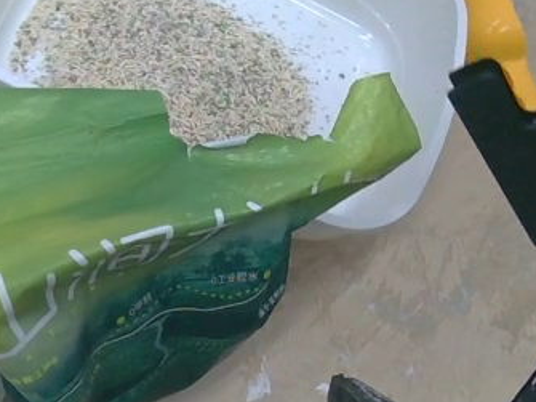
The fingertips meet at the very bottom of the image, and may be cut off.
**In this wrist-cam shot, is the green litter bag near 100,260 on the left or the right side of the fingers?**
Left

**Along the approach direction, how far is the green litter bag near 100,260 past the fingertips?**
Approximately 8.6 centimeters

